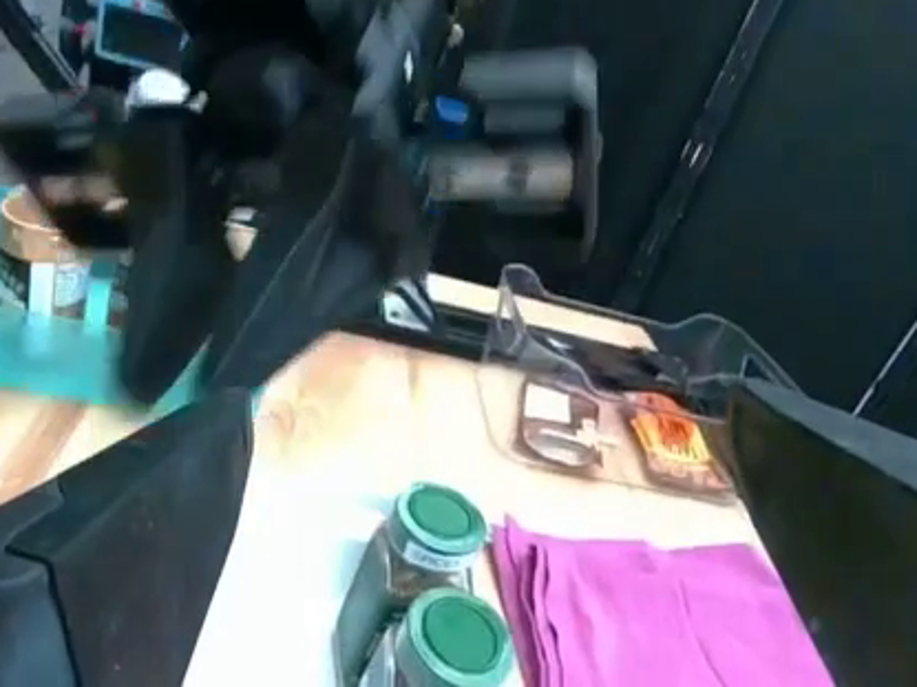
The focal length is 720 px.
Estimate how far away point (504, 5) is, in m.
1.550
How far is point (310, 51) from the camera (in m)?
0.200
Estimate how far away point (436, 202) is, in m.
0.201
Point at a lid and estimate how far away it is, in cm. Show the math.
Pixel: (458, 654)
Endpoints: (407, 637), (509, 637)
Apparent size = 509 − 407 = 102 px
Physical size ≈ 4.0 cm
Distance = focal length × physical size ÷ apparent size = 720 × 4.0 ÷ 102 = 28.2 cm
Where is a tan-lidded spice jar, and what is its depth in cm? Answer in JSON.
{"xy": [45, 268], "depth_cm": 46.3}
